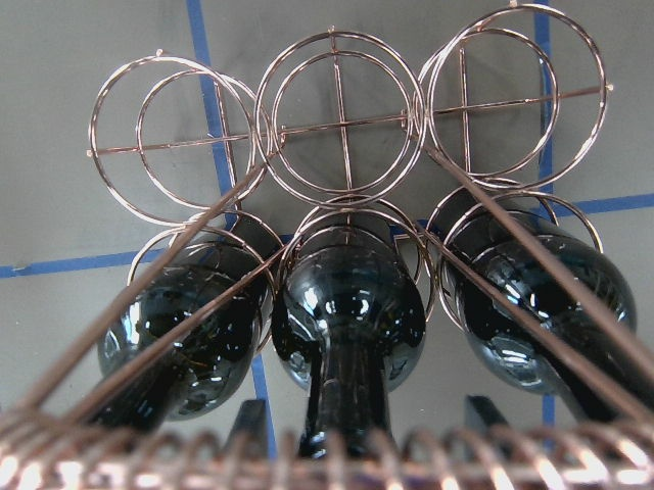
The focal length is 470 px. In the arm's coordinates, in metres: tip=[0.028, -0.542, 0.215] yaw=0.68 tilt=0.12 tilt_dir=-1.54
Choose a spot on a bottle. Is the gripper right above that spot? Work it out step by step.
Bottle: pixel (343, 339)
Where the gripper would land: (364, 267)
Offset right in the image ≈ -0.008 m
Offset up in the image ≈ 0.022 m, after correcting for the viewing angle (in raw pixels, the point is below the landing spot)
Image right, in the arm's axes = (cos(yaw), sin(yaw)) = (cos(0.68), sin(0.68)) = (0.778, 0.629)
Image up, in the arm's axes = (-sin(yaw), cos(yaw)) = (-0.629, 0.778)
Move = offset right × image right + offset up × image up = -0.008 × (0.778, 0.629) + 0.022 × (-0.629, 0.778) = (-0.020, 0.012) m
Goal = tip + move = (0.028, -0.542) + (-0.020, 0.012) = (0.008, -0.530) m
Length of the move = √((-0.020)² + 0.012²) = 0.023 m
Lined up (within 0.02 m)? 0.023 ≥ 0.02, so no
